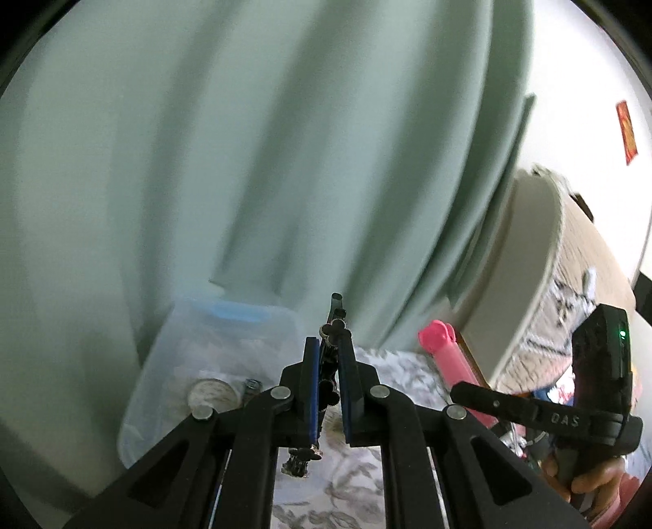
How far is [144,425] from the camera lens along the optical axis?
0.185m

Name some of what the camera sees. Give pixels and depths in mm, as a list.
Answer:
- curtain (245, 163): 353 mm

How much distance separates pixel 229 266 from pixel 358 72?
0.414m

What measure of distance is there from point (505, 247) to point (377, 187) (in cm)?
34.7

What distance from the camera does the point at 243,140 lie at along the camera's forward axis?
0.318 metres

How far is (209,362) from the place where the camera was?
1.481ft

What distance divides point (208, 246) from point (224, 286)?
11.3cm

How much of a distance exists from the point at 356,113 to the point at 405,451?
401 millimetres

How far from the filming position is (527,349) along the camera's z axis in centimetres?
40.6

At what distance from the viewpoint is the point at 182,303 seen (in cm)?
35.0

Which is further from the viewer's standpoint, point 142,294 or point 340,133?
point 142,294

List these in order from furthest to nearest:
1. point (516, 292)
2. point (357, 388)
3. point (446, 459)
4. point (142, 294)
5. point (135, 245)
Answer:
point (516, 292)
point (142, 294)
point (135, 245)
point (357, 388)
point (446, 459)

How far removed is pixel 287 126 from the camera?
318 mm

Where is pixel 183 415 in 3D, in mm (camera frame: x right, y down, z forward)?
(-239, 230, 330)

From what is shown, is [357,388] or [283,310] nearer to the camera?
[357,388]

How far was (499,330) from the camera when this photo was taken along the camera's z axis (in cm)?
45.9

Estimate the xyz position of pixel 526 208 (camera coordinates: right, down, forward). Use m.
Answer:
(0.457, -0.162, 0.414)

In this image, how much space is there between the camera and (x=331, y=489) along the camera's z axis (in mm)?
285
